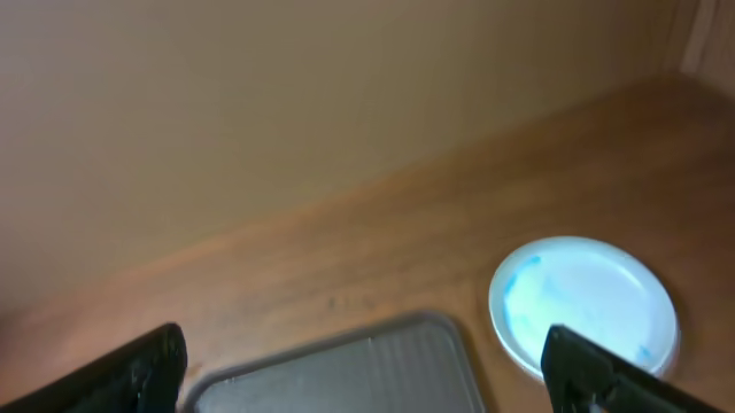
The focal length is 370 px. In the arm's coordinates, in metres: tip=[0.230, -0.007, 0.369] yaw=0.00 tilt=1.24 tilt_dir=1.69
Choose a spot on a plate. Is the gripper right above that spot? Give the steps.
Plate: pixel (579, 301)
Spot straight below the gripper: below the image
Gap right in the image ≈ 0.146 m
Gap up in the image ≈ 0.198 m
Image right, in the arm's axes = (cos(yaw), sin(yaw)) = (cos(0.00), sin(0.00)) = (1.000, 0.000)
Image up, in the arm's axes = (-sin(yaw), cos(yaw)) = (0.000, 1.000)
Move = gap right × image right + gap up × image up = 0.146 × (1.000, 0.000) + 0.198 × (0.000, 1.000) = (0.146, 0.198) m
New position = tip + move = (0.230, -0.007) + (0.146, 0.198) = (0.376, 0.191) m
Length of the move = √(0.146² + 0.198²) = 0.246 m
Lined up (within 0.02 m)? 0.246 ≥ 0.02, so no
